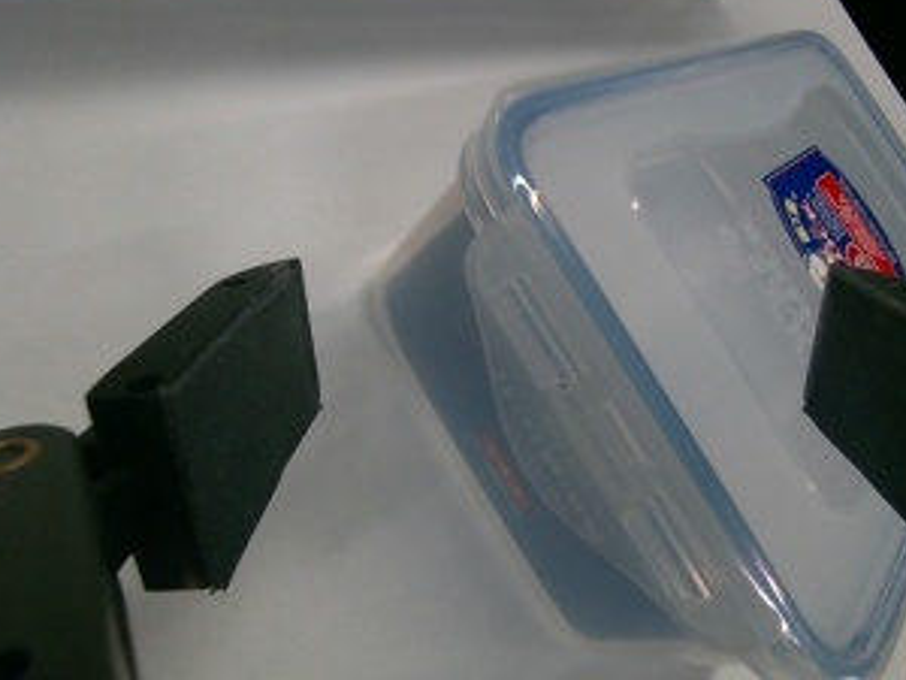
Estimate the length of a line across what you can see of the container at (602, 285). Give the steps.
Actual size: about 12.2 cm
Opposite edges: (544, 83), (895, 636)
Size in pixels = sqrt((895 - 544)^2 + (636 - 83)^2) = 655 px
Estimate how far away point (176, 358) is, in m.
0.07
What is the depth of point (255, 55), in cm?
17.3
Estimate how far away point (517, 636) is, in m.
0.15
